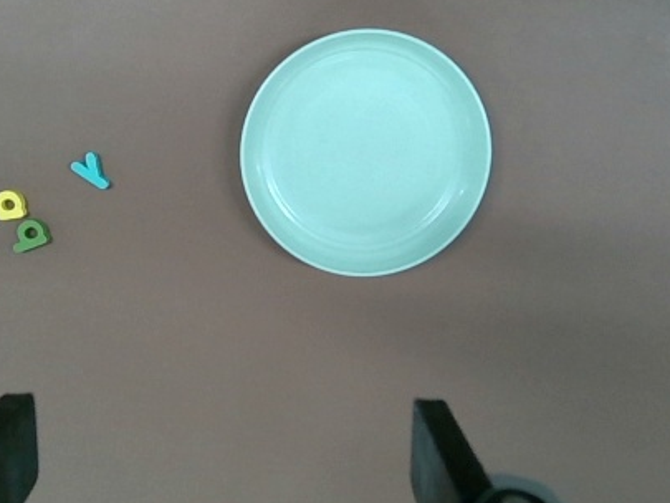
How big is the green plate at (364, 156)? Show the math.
Actual span ≈ 19.9 cm
Edge pixels: (240, 153), (490, 153)
Apparent span = 490 − 240 = 250 px
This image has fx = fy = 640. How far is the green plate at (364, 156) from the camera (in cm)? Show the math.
Depth = focal length × actual span ÷ apparent span = 640 × 19.9 ÷ 250 = 50.9 cm
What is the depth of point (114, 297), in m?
0.570
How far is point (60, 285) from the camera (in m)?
0.571
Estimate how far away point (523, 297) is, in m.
0.549
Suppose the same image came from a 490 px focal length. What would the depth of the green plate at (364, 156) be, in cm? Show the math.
Depth = focal length × actual span ÷ apparent span = 490 × 19.9 ÷ 250 = 39.0 cm
